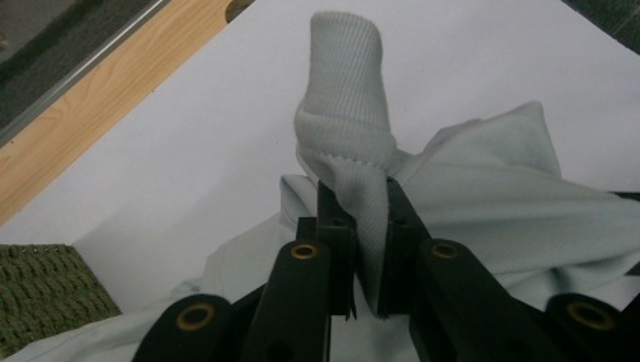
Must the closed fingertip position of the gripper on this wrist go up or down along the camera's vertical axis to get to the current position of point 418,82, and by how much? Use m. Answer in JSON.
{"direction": "up", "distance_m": 0.114}

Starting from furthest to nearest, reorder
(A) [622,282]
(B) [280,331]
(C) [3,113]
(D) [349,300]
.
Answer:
1. (C) [3,113]
2. (A) [622,282]
3. (D) [349,300]
4. (B) [280,331]

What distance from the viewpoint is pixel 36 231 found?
14.14 inches

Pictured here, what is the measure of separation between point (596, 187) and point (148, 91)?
1.651ft

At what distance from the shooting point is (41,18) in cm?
107.0

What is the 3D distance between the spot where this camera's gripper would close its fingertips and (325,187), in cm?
1.4

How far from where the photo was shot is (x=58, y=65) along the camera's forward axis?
1085 millimetres

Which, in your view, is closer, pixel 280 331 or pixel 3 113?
pixel 280 331

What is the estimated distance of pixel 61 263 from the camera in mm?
321

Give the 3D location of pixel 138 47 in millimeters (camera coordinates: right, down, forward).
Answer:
(-230, -169, 410)

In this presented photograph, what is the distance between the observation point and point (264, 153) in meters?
0.35

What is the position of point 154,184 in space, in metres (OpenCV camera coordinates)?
(-0.181, 0.004, 0.358)

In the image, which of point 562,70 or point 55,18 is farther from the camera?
point 55,18

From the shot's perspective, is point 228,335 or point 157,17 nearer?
point 228,335

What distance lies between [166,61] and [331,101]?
39.5cm

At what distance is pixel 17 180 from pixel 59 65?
0.95 meters

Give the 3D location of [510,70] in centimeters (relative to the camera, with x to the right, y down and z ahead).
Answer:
(20.3, -11.8, 34.6)

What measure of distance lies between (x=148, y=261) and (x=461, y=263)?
0.35m

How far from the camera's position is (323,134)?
8.5cm

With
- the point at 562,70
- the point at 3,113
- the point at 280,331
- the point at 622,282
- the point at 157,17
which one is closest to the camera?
the point at 280,331

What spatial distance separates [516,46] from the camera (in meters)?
0.35

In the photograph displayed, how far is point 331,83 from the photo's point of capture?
3.31 inches

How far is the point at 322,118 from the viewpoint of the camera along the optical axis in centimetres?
8.5

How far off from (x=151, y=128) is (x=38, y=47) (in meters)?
1.12

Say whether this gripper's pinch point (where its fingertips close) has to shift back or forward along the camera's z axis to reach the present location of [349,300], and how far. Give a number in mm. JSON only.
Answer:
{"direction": "back", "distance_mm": 31}

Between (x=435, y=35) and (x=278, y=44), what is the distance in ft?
0.58

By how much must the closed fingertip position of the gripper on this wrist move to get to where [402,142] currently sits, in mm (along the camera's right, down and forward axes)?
(76, -48, 229)
